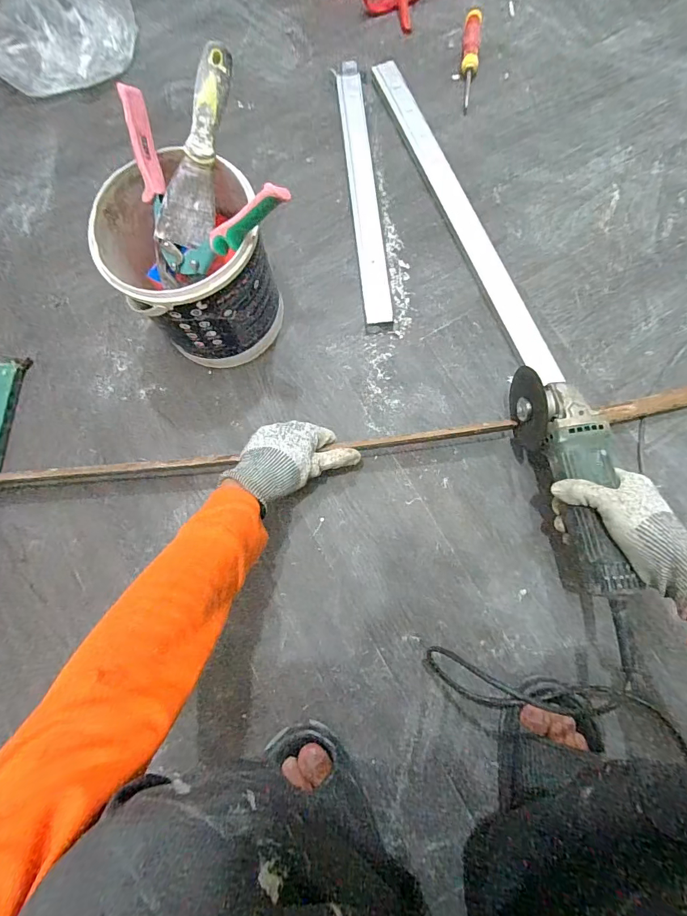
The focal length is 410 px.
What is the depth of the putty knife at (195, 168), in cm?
43.7
